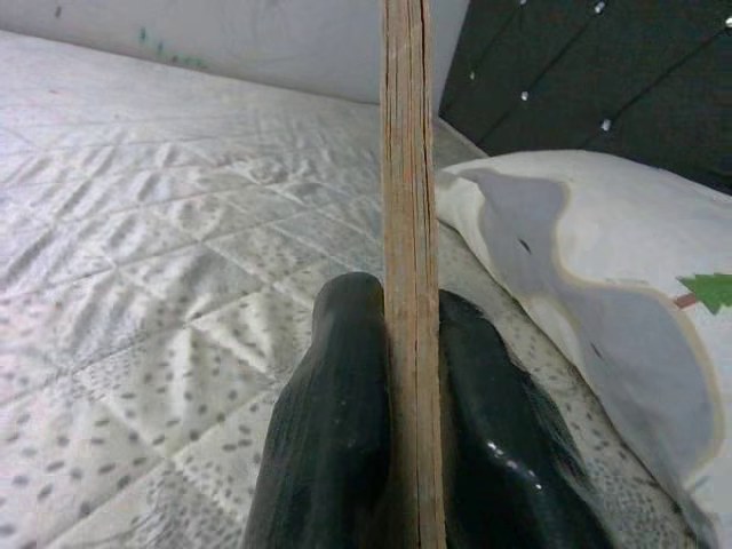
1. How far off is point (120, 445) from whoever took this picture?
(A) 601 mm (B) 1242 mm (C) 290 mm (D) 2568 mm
C
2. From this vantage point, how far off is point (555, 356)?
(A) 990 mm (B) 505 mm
B
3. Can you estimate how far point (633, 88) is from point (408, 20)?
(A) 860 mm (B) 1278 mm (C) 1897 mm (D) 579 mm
A
